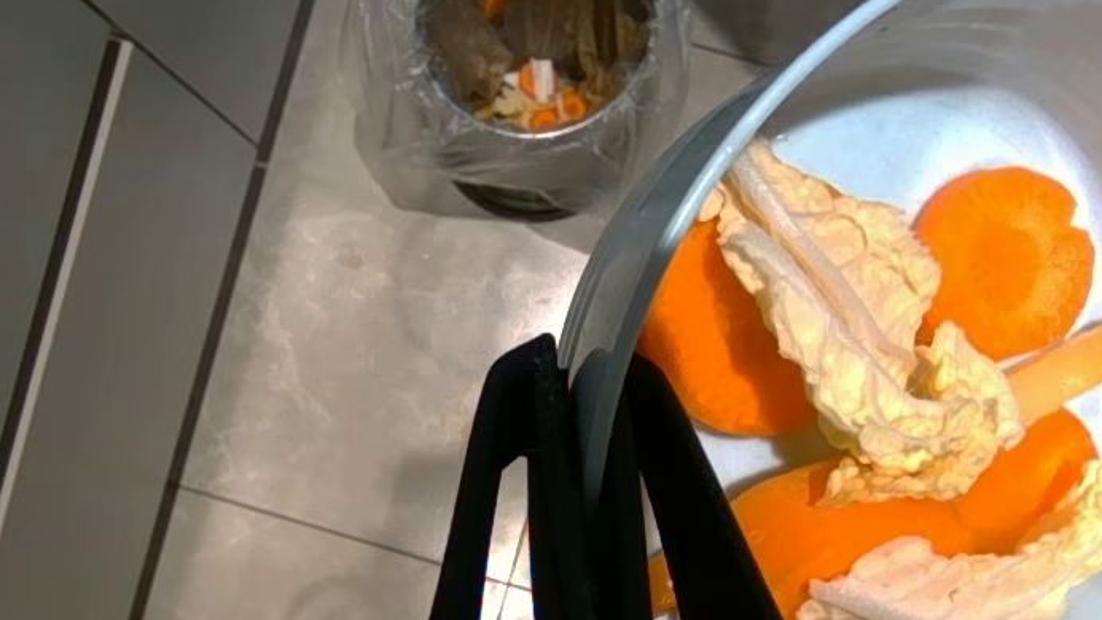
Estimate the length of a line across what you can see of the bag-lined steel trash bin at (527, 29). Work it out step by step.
Real span ≈ 24.8 cm
Opposite edges: (362, 29), (683, 29)
Span in the image = 683 − 362 = 321 px
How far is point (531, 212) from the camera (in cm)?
107.5
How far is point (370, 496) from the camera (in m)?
1.102
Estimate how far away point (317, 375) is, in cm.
109.9
